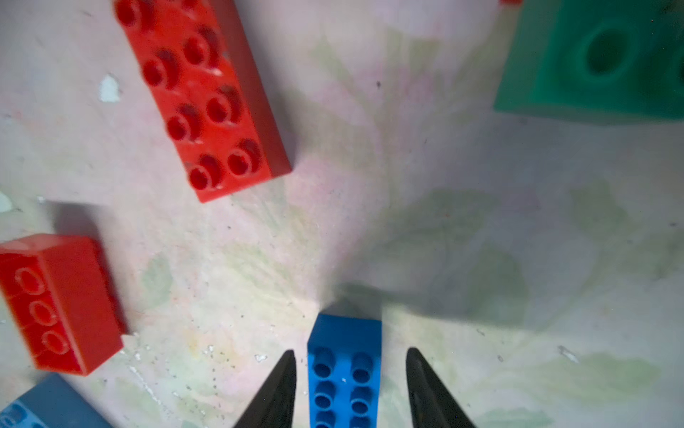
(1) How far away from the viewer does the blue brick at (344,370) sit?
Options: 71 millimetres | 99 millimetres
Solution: 99 millimetres
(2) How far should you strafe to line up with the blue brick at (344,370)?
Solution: 1 millimetre left
